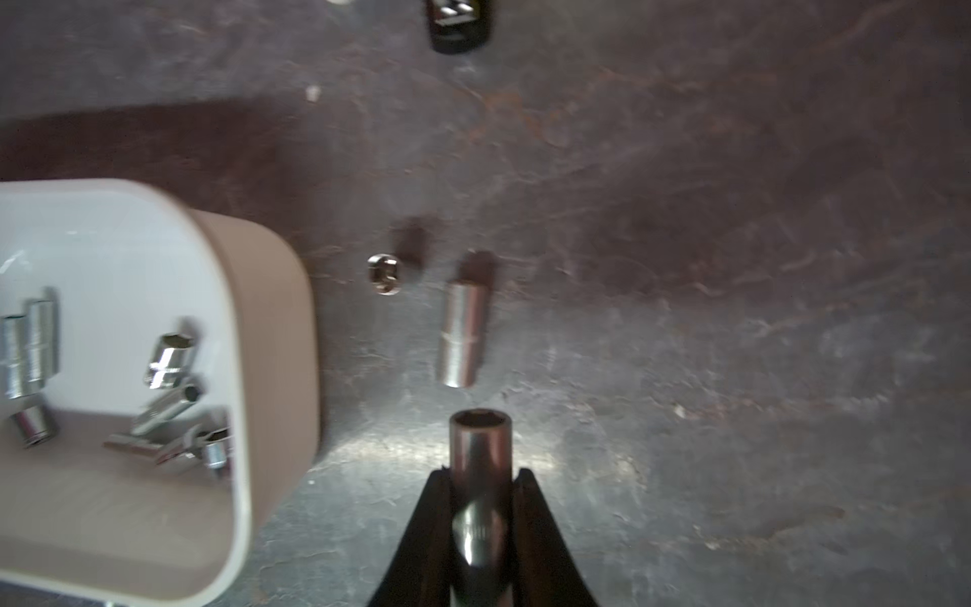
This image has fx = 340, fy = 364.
> Before I do anything, I need to know how wide the thin socket seen at (460, 348) is. I need it in centimetres.
1.8 centimeters.
> I'd like the real length of the thin socket seen at (460, 348), please. I need it in centimetres.
4.7 centimeters.
> Check which of the short socket seen at (170, 363) and the thin socket seen at (460, 348) is farther from the camera.
The short socket.
> Work out how long the short socket seen at (170, 363) is. I need it in centimetres.
3.1 centimeters.
